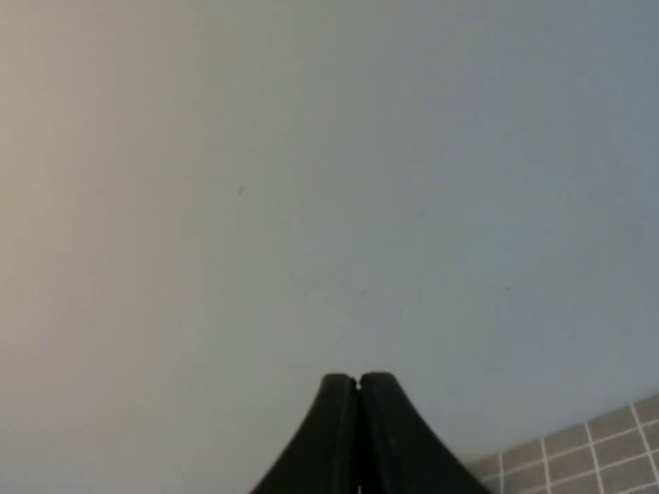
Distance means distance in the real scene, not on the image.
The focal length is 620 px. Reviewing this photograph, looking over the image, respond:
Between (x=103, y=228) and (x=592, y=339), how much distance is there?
469mm

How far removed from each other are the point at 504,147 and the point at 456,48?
94 millimetres

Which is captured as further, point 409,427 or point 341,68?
point 341,68

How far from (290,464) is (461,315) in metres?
0.527

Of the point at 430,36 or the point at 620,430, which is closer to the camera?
the point at 430,36

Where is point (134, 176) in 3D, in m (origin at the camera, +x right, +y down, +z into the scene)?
(-0.171, -0.062, 0.550)

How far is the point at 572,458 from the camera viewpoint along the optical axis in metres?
0.613

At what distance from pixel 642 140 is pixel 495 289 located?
0.180 metres

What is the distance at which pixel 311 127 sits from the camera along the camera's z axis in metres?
0.534

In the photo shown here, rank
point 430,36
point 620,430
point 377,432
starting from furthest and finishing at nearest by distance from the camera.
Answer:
1. point 620,430
2. point 430,36
3. point 377,432

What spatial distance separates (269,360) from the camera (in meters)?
0.603

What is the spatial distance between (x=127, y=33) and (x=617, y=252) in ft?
1.528

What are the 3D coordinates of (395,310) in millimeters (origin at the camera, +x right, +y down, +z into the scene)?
(63, 61, 591)

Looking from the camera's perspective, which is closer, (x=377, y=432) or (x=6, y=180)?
(x=377, y=432)

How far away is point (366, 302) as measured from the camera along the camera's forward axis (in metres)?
0.589

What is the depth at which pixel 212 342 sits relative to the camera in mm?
599

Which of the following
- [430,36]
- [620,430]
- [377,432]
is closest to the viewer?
[377,432]

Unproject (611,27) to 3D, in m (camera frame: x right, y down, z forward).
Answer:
(0.232, -0.180, 0.515)

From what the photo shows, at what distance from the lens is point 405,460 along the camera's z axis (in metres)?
0.083

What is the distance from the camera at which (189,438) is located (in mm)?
635

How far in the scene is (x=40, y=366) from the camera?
2.024ft

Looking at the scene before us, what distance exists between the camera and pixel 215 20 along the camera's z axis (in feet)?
1.670

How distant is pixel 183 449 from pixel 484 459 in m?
0.318
